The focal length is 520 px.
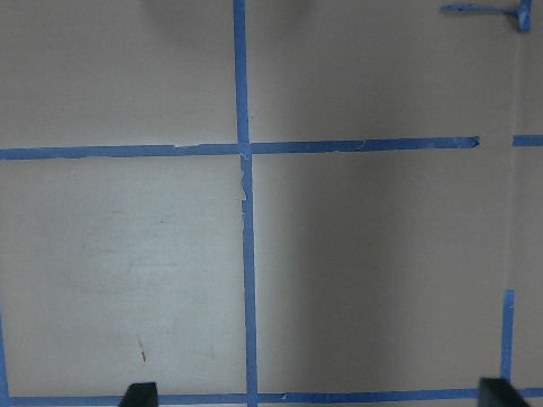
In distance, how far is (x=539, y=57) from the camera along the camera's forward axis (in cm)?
45.0

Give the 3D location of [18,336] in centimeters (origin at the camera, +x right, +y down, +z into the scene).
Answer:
(-24.2, 12.7, 49.9)

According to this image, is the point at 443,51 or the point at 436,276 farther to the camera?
the point at 436,276

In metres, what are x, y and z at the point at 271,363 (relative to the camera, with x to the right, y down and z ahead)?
(0.000, 0.153, 0.498)

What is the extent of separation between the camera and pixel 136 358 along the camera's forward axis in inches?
19.69

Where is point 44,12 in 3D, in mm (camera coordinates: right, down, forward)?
(-197, -166, 454)

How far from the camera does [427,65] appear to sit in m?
0.453

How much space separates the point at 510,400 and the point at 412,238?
1.163 ft

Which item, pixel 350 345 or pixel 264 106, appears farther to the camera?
pixel 350 345

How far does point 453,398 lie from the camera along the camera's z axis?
499 mm

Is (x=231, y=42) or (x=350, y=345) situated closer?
(x=231, y=42)

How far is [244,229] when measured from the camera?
47.9 centimetres

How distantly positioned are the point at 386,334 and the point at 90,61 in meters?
0.366

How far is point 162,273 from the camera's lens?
1.598 feet

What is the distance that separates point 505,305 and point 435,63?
0.231 meters

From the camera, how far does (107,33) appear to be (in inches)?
17.93

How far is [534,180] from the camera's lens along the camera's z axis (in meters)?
0.466

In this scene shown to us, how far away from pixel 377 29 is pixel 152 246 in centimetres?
27.9

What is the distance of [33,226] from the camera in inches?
18.99

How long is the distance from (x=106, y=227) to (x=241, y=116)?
0.161 meters

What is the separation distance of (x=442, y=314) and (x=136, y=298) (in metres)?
0.287
